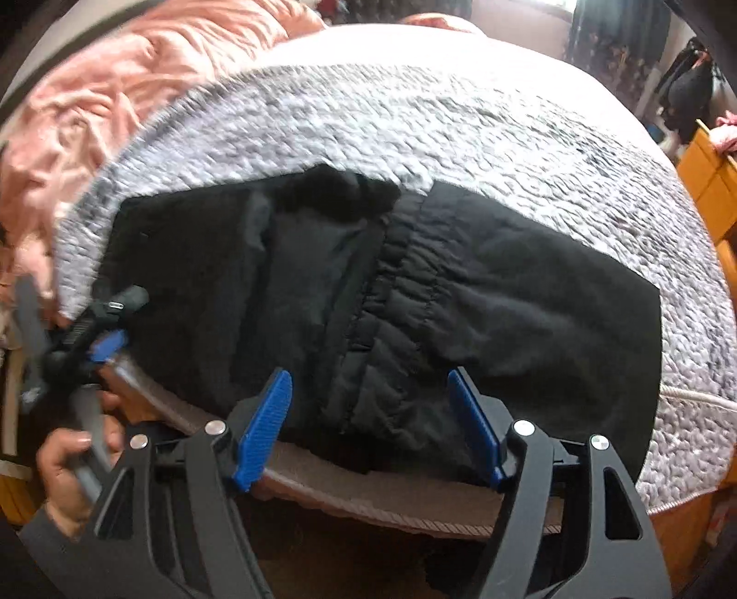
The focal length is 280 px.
A straight line from pixel (271, 299) to the pants at pixel (383, 295) would be 0.082 metres long.
The image puts pixel (378, 515) at a depth of 0.148 metres.
The distance from the camera to the pants at pixel (383, 295) is 0.192 metres.
Relative to the camera, pixel (580, 204) sits at a depth of 0.247 metres.
The camera is separated from pixel (242, 435) by 0.071 metres.
Measured from the camera, the closer of pixel (557, 92) and pixel (348, 202) is pixel (348, 202).
The distance of pixel (242, 435) from pixel (557, 92) is about 0.836 metres.
